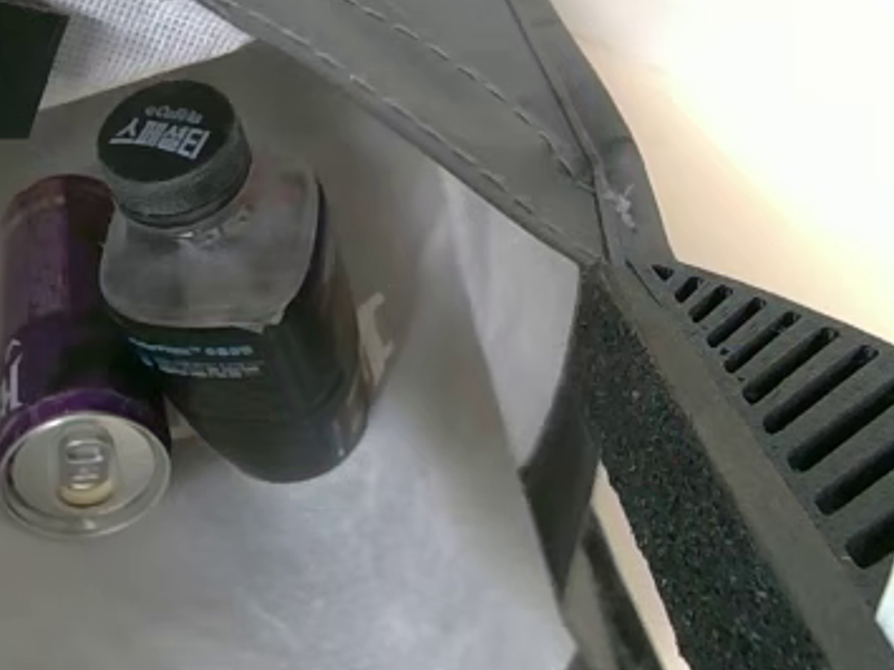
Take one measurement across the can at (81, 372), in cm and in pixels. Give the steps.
Physical size ~ 14.1 cm
Opposite edges: (81, 177), (81, 537)
Size in the image = 537 - 177 = 360 px
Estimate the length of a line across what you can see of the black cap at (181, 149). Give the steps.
Physical size ~ 3.7 cm
Opposite edges: (110, 185), (238, 121)
Size in the image = sqrt((238 - 110)**2 + (185 - 121)**2) = 143 px
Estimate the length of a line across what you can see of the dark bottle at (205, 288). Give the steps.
Physical size ~ 6.6 cm
Opposite edges: (117, 314), (335, 252)
Size in the image = sqrt((335 - 117)**2 + (314 - 252)**2) = 227 px
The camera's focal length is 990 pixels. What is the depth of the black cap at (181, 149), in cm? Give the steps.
Distance = focal length * physical size / size in the image = 990 * 3.7 / 143 = 25.6 cm
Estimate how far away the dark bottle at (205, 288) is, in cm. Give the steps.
Distance = focal length * physical size / size in the image = 990 * 6.6 / 227 = 28.8 cm
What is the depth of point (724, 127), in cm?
43.7
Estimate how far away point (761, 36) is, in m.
0.41
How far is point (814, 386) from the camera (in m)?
0.09
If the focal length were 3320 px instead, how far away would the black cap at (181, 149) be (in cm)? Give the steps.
Distance = focal length * physical size / size in the image = 3320 * 3.7 / 143 = 85.9 cm
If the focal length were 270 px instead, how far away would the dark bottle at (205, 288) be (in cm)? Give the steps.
Distance = focal length * physical size / size in the image = 270 * 6.6 / 227 = 7.9 cm
